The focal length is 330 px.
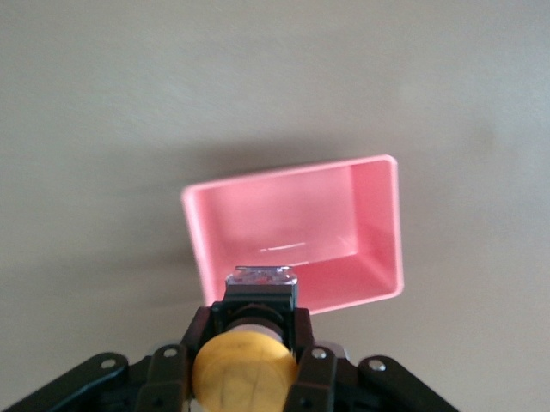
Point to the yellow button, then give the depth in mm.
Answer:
[243,372], 113 mm

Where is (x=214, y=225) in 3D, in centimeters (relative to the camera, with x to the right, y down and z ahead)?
(-5.5, 1.6, 29.3)

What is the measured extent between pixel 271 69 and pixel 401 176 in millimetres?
152

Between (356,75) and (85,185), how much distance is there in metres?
0.245

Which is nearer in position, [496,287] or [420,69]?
[420,69]

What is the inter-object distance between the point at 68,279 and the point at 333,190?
24.5 cm

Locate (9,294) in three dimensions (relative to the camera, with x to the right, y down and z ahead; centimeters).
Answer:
(-22.9, 7.5, 28.2)

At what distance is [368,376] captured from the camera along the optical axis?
10.4 cm

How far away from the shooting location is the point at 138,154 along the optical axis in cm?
27.2

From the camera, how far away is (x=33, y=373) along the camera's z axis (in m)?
0.301

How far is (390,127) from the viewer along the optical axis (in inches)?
11.72

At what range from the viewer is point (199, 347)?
0.414ft

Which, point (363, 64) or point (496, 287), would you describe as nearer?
point (363, 64)

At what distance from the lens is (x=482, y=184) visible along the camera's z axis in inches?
12.76

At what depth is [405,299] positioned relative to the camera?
341 mm

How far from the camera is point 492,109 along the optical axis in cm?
30.8

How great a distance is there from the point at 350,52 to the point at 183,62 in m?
0.137

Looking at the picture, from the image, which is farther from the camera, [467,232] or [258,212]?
[467,232]
